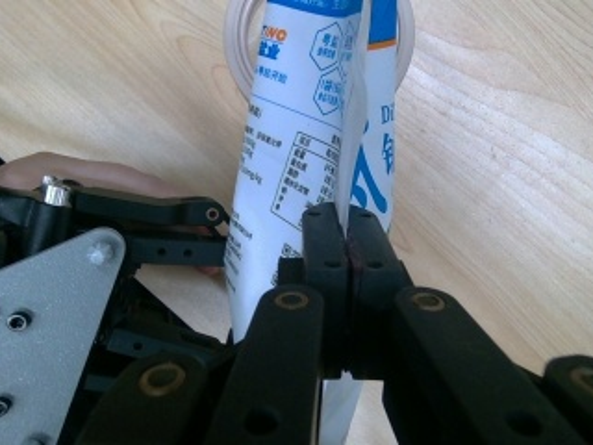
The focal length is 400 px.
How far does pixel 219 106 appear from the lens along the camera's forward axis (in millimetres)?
262

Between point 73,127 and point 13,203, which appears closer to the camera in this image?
point 13,203

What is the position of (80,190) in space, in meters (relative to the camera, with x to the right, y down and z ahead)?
(-0.078, -0.012, 0.145)

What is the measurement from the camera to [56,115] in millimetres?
269

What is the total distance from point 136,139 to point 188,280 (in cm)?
9.9

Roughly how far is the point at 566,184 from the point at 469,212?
0.206 ft

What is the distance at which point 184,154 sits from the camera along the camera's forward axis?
0.265 metres

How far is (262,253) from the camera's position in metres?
0.151

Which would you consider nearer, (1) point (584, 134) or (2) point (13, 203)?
(2) point (13, 203)

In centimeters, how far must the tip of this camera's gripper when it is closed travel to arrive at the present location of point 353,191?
2.7

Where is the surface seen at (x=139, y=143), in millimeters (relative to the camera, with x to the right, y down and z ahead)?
(-103, -52, 266)

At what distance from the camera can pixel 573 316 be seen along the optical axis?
255 mm

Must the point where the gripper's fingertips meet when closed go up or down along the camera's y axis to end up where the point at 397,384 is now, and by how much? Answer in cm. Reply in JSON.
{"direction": "down", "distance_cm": 2.3}

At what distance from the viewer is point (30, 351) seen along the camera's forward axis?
0.106 m

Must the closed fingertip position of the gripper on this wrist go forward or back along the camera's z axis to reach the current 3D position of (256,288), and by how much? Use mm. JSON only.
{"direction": "forward", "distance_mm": 40}

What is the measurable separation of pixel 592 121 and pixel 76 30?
33.7 centimetres

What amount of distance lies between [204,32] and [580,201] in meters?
0.264

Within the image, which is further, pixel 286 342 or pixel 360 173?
pixel 360 173

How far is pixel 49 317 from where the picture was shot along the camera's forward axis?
0.353 feet

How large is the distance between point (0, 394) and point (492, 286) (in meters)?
0.254

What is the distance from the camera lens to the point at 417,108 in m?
0.255

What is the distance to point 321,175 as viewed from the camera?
13.6cm

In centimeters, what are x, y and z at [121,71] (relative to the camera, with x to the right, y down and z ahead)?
(-11.5, -9.9, 26.5)

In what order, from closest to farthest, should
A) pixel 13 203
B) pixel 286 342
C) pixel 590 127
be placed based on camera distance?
pixel 286 342
pixel 13 203
pixel 590 127

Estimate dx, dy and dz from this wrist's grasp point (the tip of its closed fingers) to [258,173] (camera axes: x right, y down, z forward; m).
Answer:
(-0.024, -0.024, 0.035)

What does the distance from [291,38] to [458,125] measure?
0.166m

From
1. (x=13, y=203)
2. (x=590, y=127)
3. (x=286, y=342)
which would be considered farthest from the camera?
(x=590, y=127)
